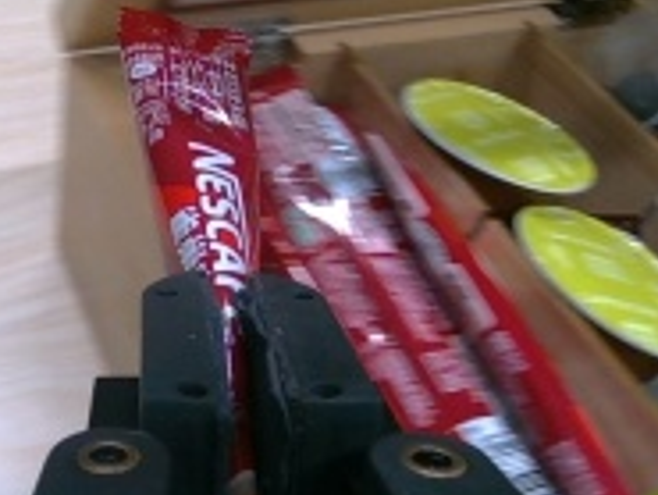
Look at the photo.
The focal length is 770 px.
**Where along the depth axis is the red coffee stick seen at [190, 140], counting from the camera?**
about 107 mm

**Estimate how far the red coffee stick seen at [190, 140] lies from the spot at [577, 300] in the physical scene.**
about 106 mm

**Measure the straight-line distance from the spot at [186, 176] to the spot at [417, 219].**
about 91 mm

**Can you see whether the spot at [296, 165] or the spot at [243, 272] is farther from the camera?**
the spot at [296, 165]

